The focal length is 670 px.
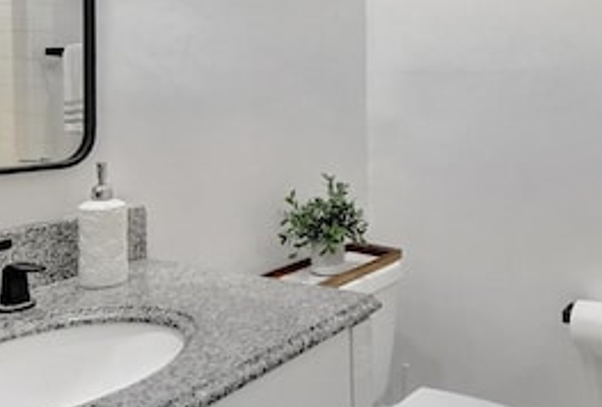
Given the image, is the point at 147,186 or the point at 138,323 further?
the point at 147,186

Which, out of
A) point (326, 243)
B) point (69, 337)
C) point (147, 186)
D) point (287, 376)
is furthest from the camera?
point (326, 243)

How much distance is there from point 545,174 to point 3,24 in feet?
4.23

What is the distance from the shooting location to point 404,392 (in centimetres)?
212

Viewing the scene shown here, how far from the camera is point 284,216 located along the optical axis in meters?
1.80

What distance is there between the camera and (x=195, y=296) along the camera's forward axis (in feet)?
3.76

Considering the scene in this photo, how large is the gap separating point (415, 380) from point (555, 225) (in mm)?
675

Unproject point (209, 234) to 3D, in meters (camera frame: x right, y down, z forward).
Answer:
(-0.19, 0.06, 1.61)

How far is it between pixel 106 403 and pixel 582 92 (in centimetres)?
135

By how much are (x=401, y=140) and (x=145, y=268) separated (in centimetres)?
93

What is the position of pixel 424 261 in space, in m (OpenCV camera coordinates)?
(0.38, 0.17, 2.01)

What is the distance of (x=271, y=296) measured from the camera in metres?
1.11

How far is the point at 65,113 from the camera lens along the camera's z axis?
1.30 m

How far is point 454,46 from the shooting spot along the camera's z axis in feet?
6.07

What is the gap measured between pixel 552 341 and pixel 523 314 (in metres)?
0.11

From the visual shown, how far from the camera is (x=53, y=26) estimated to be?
4.18 feet

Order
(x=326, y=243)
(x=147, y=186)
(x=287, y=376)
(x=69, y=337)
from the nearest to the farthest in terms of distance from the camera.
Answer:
(x=287, y=376) < (x=69, y=337) < (x=147, y=186) < (x=326, y=243)

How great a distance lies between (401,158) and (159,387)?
52.0 inches

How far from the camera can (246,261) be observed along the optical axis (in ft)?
5.63

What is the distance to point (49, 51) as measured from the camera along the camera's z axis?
1274 mm

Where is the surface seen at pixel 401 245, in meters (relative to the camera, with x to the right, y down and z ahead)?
(0.32, 0.12, 2.05)

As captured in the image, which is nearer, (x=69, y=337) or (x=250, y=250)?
(x=69, y=337)

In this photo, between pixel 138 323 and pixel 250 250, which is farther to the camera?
pixel 250 250
